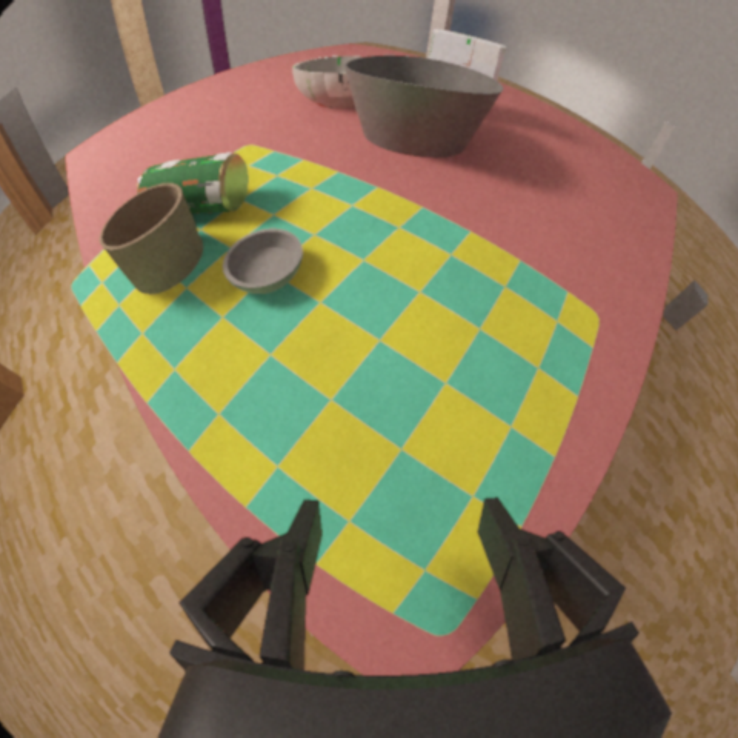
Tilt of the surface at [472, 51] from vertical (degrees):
0
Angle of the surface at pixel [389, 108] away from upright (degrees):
14
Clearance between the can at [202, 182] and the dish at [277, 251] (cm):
6
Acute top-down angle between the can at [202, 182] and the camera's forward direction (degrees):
88
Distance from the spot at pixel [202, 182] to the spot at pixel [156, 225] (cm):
7
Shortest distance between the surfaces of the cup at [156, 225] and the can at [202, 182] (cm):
1
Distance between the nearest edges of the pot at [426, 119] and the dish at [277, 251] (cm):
21
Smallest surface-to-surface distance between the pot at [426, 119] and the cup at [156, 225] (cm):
24
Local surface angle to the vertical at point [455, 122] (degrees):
15
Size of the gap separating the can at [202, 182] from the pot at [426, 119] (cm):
17
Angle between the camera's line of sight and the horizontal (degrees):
66
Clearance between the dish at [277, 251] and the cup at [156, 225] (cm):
4
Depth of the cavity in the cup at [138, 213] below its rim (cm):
6
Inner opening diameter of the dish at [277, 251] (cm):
6
